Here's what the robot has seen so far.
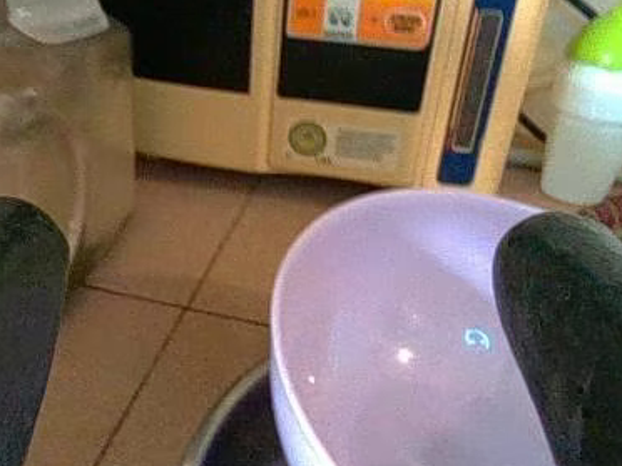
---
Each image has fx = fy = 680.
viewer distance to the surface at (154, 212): 35 centimetres
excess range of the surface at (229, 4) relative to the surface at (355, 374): 11 centimetres
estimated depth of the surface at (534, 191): 42 centimetres
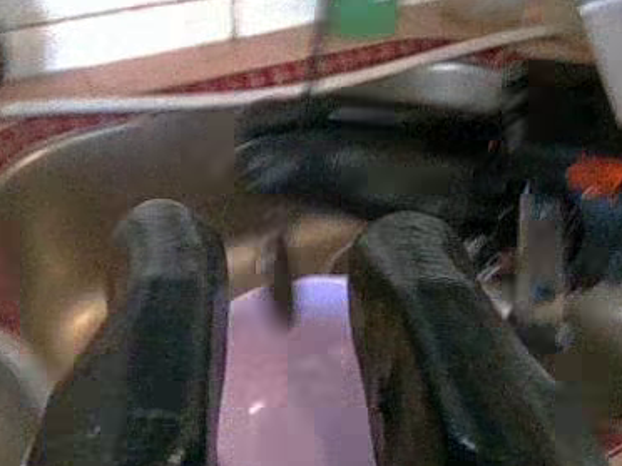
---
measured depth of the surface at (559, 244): 16 centimetres
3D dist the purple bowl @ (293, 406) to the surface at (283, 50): 28 centimetres
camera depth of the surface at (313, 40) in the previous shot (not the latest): 32 centimetres
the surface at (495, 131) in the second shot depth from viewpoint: 19 centimetres
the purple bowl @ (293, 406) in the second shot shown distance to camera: 37 centimetres
